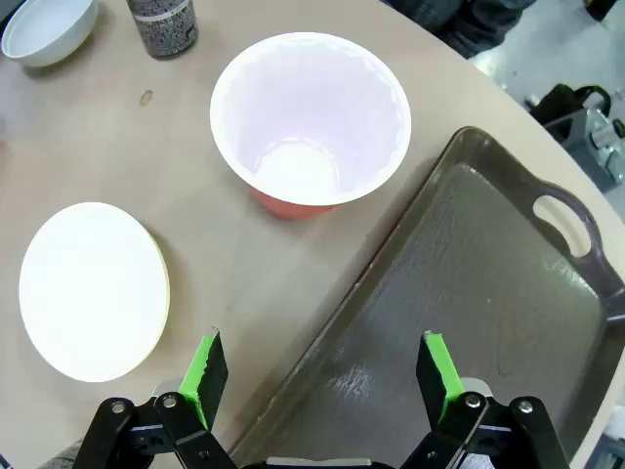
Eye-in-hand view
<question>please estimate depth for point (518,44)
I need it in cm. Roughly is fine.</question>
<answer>146 centimeters</answer>
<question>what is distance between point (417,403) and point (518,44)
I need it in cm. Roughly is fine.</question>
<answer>198 centimeters</answer>
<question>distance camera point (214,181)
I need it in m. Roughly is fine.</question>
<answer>0.25 meters</answer>
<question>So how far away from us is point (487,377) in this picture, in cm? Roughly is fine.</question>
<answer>25 centimeters</answer>
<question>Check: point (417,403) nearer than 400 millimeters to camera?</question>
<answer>yes</answer>
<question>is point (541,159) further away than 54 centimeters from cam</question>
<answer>no</answer>
